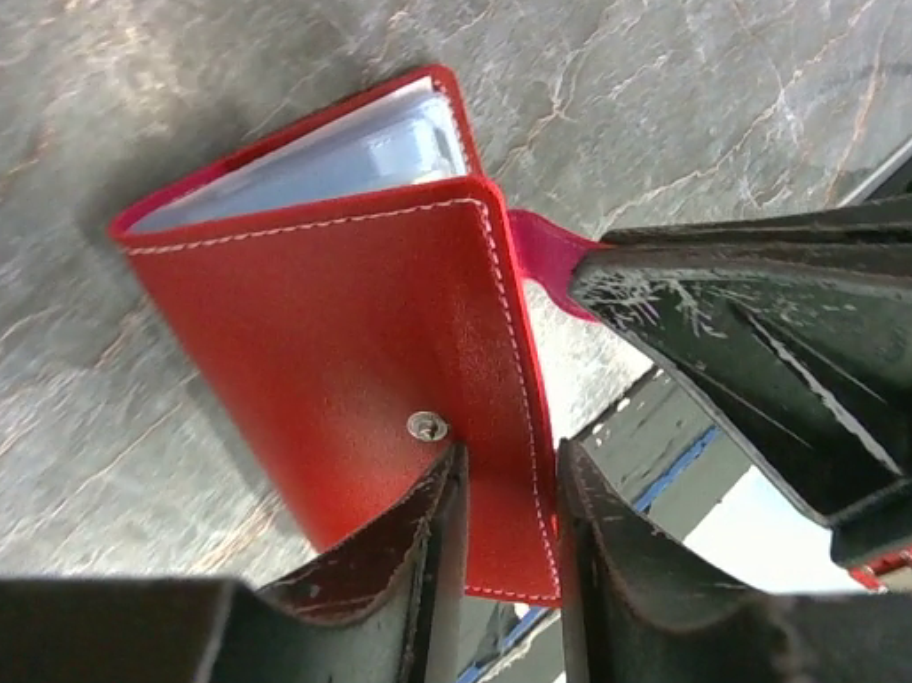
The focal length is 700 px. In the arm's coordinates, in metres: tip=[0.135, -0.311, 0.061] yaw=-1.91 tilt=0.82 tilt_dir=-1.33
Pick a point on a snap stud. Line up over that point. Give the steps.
Snap stud: at (424, 424)
Going straight down, the gripper lands at: (510, 462)
Error right in the picture: about -0.014 m
Error up in the picture: about 0.011 m
Picture right, in the arm's axes = (cos(yaw), sin(yaw)) = (cos(-1.91), sin(-1.91)) = (-0.333, -0.943)
Picture up, in the arm's axes = (-sin(yaw), cos(yaw)) = (0.943, -0.333)
Move = error right * picture right + error up * picture up = -0.014 * (-0.333, -0.943) + 0.011 * (0.943, -0.333) = (0.015, 0.010) m
Target = tip + move = (0.135, -0.311) + (0.015, 0.010) = (0.150, -0.301) m
Length of the move = sqrt(0.015^2 + 0.010^2) = 0.018 m
Lined up before the move (within 0.02 m)? 0.018 < 0.02, so yes
